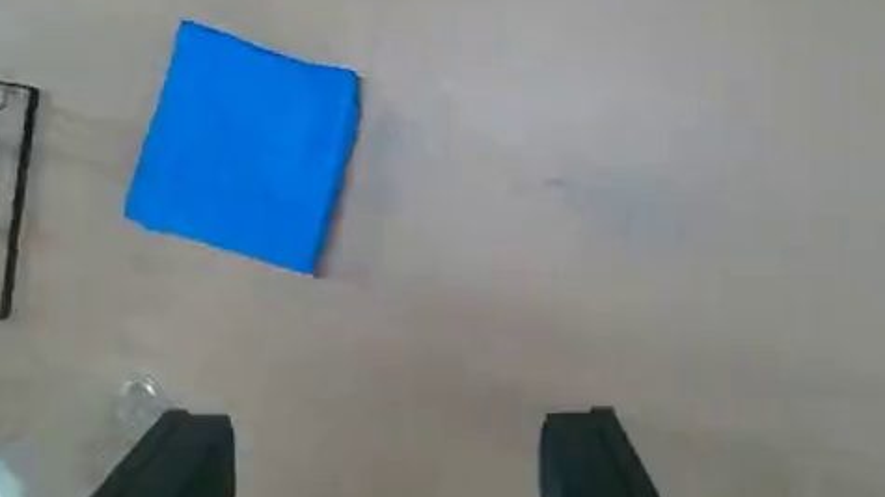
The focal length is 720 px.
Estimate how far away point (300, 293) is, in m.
0.666
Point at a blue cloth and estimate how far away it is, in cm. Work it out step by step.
Location: (248, 144)
Edges: (217, 247), (275, 54)
Apparent span = √((275 - 217)² + (247 - 54)²) = 202 px
Real span ≈ 18.2 cm
Distance from the camera = focal length · real span / apparent span = 720 · 18.2 / 202 = 64.9 cm
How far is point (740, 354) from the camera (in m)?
0.621
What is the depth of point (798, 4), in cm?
60.9
